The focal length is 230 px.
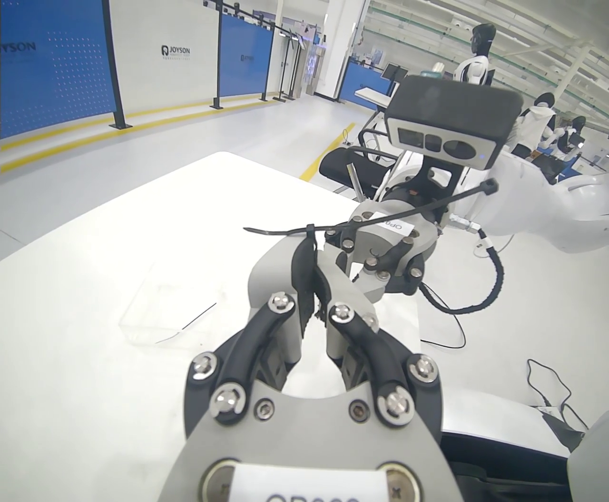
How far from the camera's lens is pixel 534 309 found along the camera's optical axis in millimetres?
1500

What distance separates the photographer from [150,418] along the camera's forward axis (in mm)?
209

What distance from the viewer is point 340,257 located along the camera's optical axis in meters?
0.181

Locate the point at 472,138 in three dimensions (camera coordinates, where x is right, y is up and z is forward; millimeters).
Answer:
(86, 60, 115)

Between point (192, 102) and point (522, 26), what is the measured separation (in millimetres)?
5589

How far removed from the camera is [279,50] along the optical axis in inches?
135.93

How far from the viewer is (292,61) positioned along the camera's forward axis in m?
3.925

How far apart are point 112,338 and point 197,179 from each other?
0.385 meters

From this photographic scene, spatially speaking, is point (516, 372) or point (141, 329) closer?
point (141, 329)

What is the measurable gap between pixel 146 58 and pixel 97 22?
0.505 m

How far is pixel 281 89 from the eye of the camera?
4.087m

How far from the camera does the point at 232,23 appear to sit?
95.40 inches

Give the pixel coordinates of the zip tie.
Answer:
(431, 206)

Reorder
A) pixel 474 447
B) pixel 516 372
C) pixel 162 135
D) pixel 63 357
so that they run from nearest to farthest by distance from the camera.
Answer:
pixel 63 357 → pixel 474 447 → pixel 516 372 → pixel 162 135

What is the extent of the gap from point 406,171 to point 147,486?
1.234ft

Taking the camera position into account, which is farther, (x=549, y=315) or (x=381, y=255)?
(x=549, y=315)

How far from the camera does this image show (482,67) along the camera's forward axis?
1.670 m

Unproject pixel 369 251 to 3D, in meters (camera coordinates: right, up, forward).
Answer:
(0.050, -0.001, 0.189)
